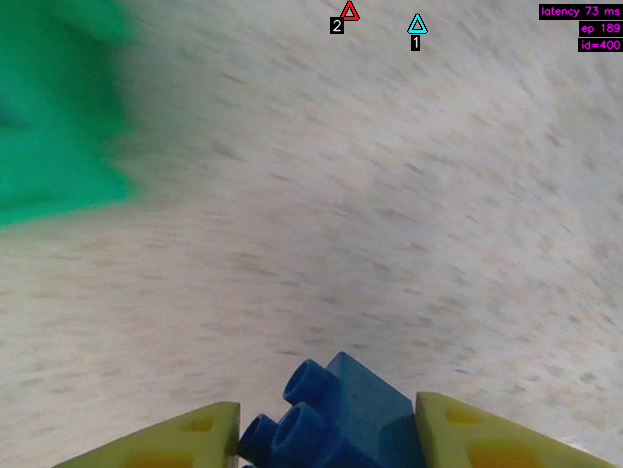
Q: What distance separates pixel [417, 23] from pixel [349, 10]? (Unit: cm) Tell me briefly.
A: approx 2.0 cm
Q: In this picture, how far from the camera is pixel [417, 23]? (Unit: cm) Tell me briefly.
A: 13.7 cm or so.
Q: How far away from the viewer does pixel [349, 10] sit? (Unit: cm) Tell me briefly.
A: It's about 14.0 cm away.
